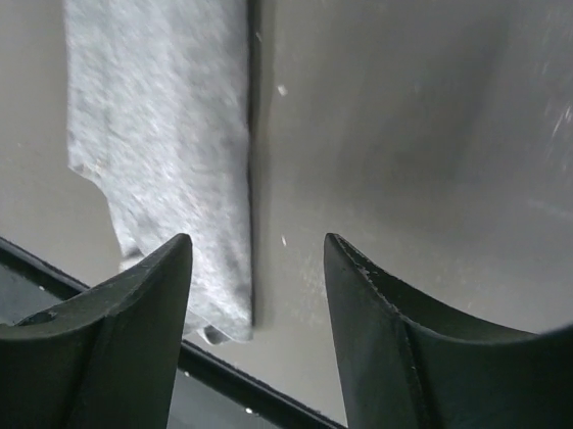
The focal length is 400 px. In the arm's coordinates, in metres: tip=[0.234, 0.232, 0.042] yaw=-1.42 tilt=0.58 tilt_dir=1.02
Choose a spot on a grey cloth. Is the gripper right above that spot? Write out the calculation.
Grey cloth: pixel (157, 5)
Where the gripper would land: (290, 202)
Error right in the image ≈ -0.046 m
Error up in the image ≈ 0.077 m
Image right, in the arm's axes = (cos(yaw), sin(yaw)) = (cos(-1.42), sin(-1.42)) = (0.150, -0.989)
Image up, in the arm's axes = (-sin(yaw), cos(yaw)) = (0.989, 0.150)
Move = error right × image right + error up × image up = -0.046 × (0.150, -0.989) + 0.077 × (0.989, 0.150) = (0.069, 0.057) m
Goal = tip + move = (0.234, 0.232) + (0.069, 0.057) = (0.303, 0.289) m
Distance to move = √(0.069² + 0.057²) = 0.089 m
Lined up (within 0.02 m)? 0.089 ≥ 0.02, so no
